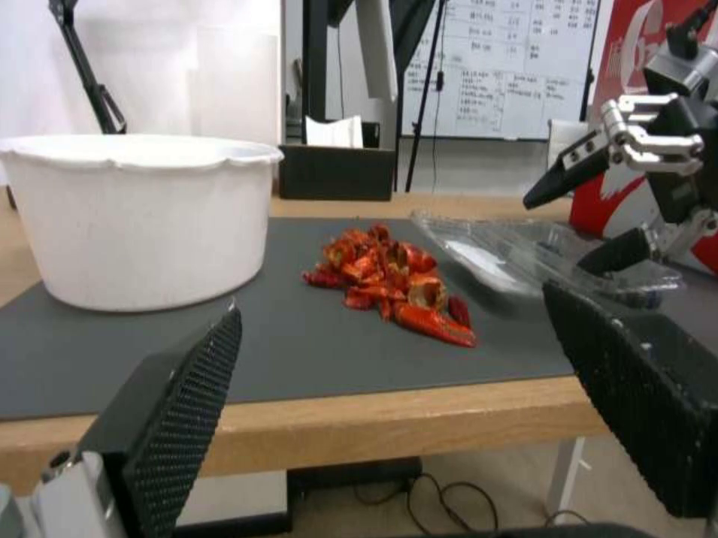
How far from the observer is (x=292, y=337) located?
0.27m

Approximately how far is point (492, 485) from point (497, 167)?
2.27 meters

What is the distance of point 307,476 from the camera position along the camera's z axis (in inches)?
45.82

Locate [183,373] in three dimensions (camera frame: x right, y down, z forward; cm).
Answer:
(-4.1, 1.8, 8.5)

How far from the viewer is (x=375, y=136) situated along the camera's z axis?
2.74 metres

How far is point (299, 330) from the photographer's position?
28.1 cm

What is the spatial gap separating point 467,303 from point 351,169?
0.44m

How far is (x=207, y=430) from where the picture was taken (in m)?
0.10

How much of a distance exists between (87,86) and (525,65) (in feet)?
9.13

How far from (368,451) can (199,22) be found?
74.3 cm

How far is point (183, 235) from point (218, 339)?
0.657ft

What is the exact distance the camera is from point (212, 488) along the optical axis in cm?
100.4

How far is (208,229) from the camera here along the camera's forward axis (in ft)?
0.94

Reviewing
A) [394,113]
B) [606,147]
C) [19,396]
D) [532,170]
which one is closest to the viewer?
[19,396]

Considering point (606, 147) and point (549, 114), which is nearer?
point (606, 147)

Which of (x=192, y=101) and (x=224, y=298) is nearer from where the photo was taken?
(x=224, y=298)

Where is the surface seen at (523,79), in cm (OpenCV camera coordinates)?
(120.4, -104.2, 267.1)

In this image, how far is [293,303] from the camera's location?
0.32 m

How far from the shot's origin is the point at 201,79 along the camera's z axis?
2.316ft

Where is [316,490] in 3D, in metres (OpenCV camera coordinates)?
(-0.134, 0.529, 1.157)

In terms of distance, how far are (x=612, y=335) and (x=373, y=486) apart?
48.03 inches

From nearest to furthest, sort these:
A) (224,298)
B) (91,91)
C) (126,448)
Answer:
(126,448) < (224,298) < (91,91)

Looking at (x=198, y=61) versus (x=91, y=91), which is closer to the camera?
(x=91, y=91)
